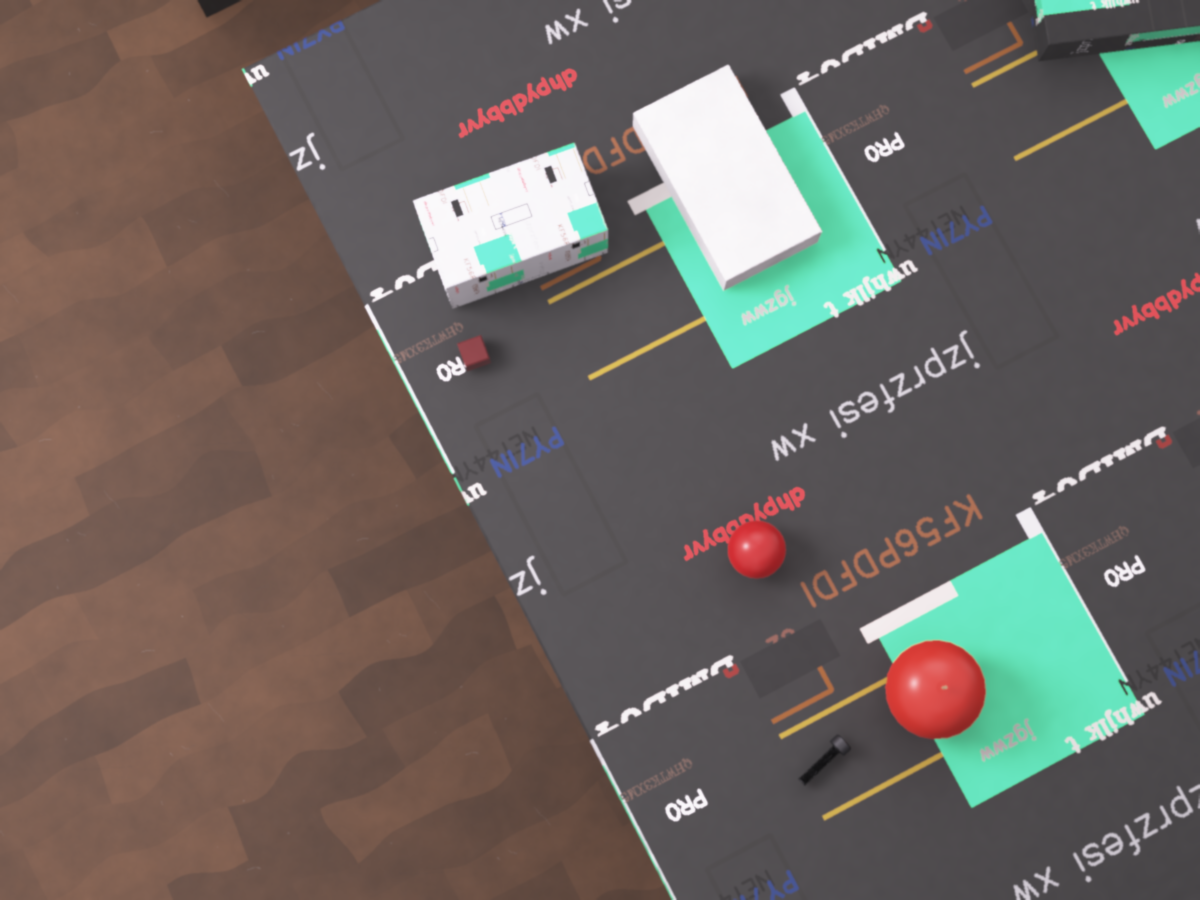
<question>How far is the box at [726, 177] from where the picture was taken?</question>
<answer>Approx. 1.5m.</answer>
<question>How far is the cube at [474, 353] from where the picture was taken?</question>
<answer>Approx. 1.5m.</answer>
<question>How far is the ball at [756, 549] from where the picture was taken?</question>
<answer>Approx. 1.5m.</answer>
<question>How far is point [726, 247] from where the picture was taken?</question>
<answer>Approx. 1.5m.</answer>
